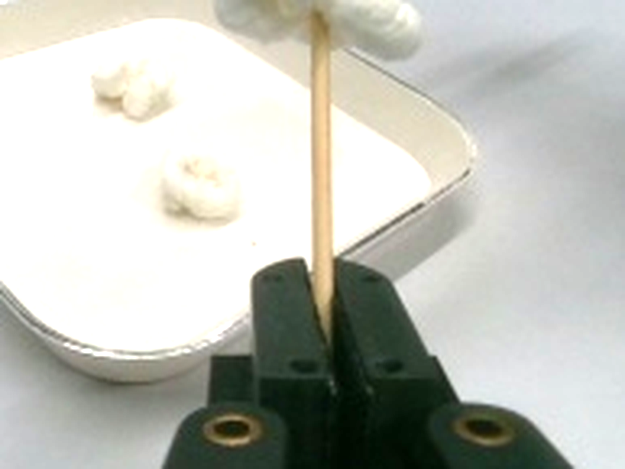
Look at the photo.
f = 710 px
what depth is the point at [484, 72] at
0.304 metres.

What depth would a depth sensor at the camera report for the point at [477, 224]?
0.224 metres.

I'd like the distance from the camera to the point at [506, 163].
0.254 metres.

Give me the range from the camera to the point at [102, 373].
0.143 metres.

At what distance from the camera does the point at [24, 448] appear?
0.135 metres.

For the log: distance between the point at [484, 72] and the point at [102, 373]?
0.219 metres.

